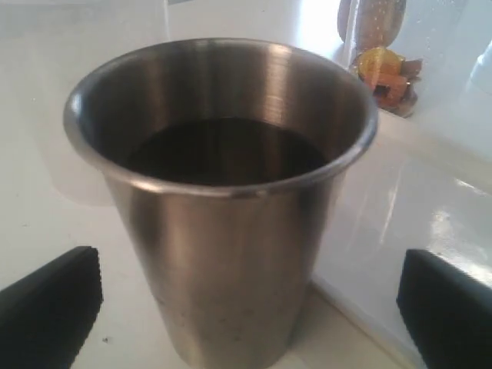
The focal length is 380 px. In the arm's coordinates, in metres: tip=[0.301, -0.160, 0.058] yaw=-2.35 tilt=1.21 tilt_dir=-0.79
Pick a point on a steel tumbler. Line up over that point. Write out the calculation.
Steel tumbler: at (224, 207)
Going straight down, the gripper lands at: (242, 359)
Error right in the image: about -0.009 m
Error up in the image: about -0.014 m (measured in the arm's xy plane; from this camera angle, the point appears above the landing spot)
Image right, in the arm's axes = (cos(yaw), sin(yaw)) = (cos(-2.35), sin(-2.35)) = (-0.703, -0.711)
Image up, in the arm's axes = (-sin(yaw), cos(yaw)) = (0.711, -0.703)
Move = error right * image right + error up * image up = -0.009 * (-0.703, -0.711) + (-0.014) * (0.711, -0.703) = (-0.004, 0.016) m
New position = tip + move = (0.301, -0.160) + (-0.004, 0.016) = (0.297, -0.144) m
Length of the move = sqrt((-0.004)^2 + 0.016^2) = 0.016 m
Lined up already (within 0.02 m)? 0.016 < 0.02, so yes
